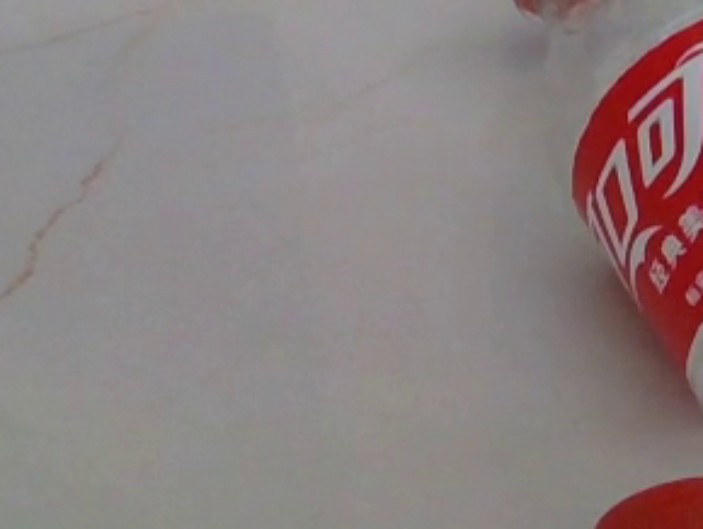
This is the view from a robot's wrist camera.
[INFO] camera-to-pixel (59, 394) distance: 20.1 cm
[INFO] camera-to-pixel (367, 348) distance: 20.5 cm
[INFO] camera-to-pixel (27, 413) distance: 19.9 cm
